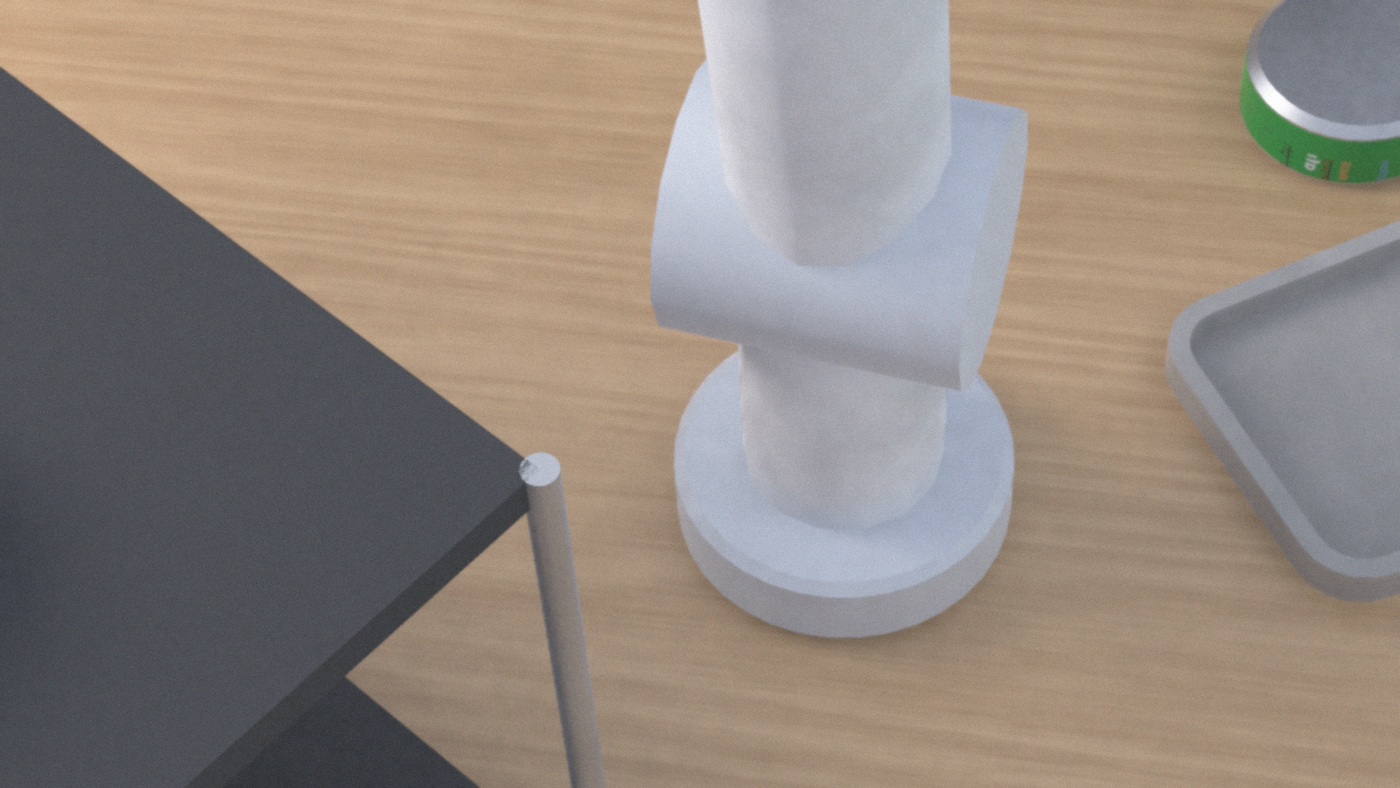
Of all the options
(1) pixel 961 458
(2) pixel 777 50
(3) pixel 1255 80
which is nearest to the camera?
(2) pixel 777 50

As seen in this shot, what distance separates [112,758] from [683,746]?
32.7 cm

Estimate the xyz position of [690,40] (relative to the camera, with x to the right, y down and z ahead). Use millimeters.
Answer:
(-4, -150, 1222)

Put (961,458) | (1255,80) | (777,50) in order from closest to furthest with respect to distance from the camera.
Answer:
(777,50) < (961,458) < (1255,80)

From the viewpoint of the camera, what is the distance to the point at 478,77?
3.985ft

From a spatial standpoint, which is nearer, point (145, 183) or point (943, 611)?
point (145, 183)

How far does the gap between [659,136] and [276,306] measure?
1.317 ft

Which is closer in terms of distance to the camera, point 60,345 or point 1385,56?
point 60,345

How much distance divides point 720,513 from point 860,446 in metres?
0.072

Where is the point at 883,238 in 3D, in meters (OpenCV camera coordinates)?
(0.057, -0.048, 0.893)

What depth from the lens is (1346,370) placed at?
1100mm

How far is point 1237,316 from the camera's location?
1.113 metres

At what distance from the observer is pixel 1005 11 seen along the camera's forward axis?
122.4cm

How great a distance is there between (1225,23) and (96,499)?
612 millimetres

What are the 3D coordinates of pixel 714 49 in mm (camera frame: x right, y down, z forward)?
(4, -99, 831)

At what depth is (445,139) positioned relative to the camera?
119.5 cm

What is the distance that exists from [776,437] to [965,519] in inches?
3.18

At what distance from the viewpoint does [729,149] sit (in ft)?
2.880

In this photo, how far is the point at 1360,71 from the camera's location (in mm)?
1148

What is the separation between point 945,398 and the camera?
3.346ft

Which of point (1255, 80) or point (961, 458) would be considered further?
point (1255, 80)

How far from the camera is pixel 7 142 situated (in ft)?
2.796

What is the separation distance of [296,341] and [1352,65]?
0.522 metres
